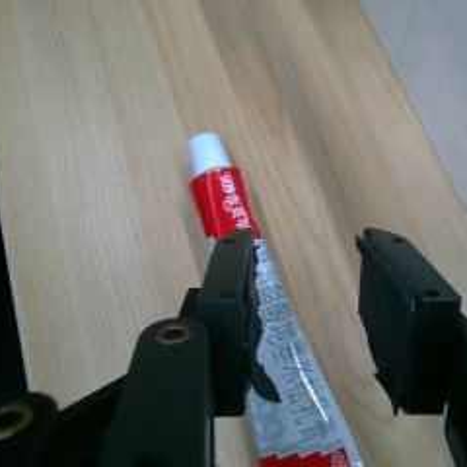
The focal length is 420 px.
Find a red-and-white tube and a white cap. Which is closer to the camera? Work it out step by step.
Red-and-white tube: at (304, 438), depth ≈ 11.6 cm
White cap: at (209, 158), depth ≈ 16.1 cm
Depths: 11.6 < 16.1
Closer: red-and-white tube
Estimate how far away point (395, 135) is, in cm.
18.2
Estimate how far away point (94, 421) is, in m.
0.061
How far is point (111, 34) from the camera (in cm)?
20.1
